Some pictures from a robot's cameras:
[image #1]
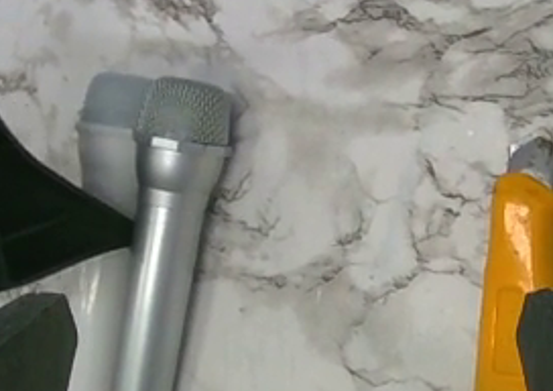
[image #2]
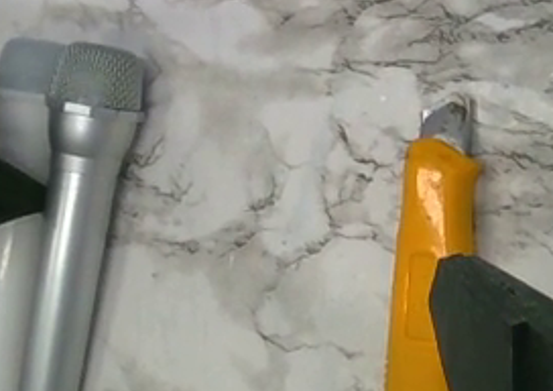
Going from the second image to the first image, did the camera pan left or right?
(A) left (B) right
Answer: A
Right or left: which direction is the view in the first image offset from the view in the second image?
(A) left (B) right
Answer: A
